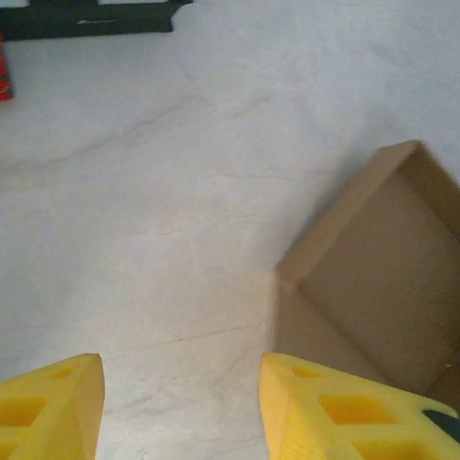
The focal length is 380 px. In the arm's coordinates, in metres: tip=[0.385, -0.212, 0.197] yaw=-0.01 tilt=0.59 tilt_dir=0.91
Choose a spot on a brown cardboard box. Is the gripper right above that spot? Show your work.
Brown cardboard box: pixel (385, 283)
Going straight down, the gripper lands at: (82, 285)
Gap right in the picture ≈ 0.260 m
Gap up in the picture ≈ -0.011 m
Picture right, in the arm's axes = (cos(yaw), sin(yaw)) = (cos(-0.01), sin(-0.01)) = (1.000, -0.010)
Picture up, in the arm's axes = (-sin(yaw), cos(yaw)) = (0.010, 1.000)
Move = gap right × picture right + gap up × picture up = 0.260 × (1.000, -0.010) + (-0.011) × (0.010, 1.000) = (0.260, -0.014) m
Goal = tip + move = (0.385, -0.212) + (0.260, -0.014) = (0.645, -0.226) m
Distance to move = √(0.260² + (-0.014)²) = 0.260 m
Lined up (within 0.02 m)? 0.260 ≥ 0.02, so no
